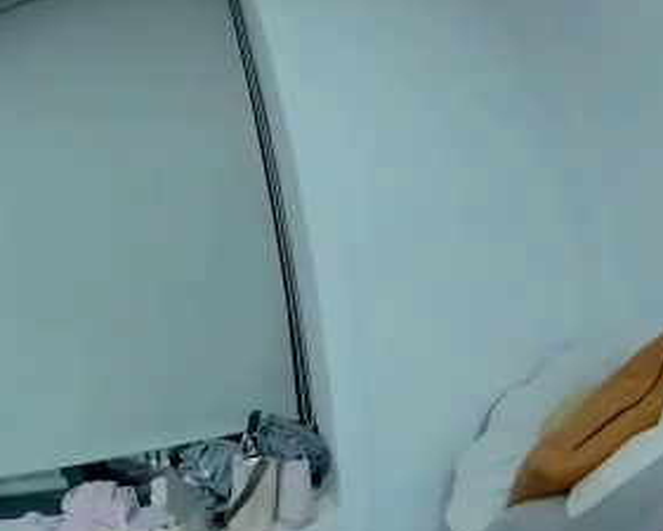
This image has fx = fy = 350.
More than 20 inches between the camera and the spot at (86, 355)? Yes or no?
Yes.
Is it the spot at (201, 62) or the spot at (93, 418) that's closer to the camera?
The spot at (93, 418).
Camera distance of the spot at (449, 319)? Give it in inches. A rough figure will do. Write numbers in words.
Forty-two inches.
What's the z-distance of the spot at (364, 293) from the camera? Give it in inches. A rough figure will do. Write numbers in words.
Forty inches.
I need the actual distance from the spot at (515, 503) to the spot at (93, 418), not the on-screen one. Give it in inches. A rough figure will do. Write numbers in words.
Forty-eight inches.
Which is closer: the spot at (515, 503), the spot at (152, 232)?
The spot at (515, 503).
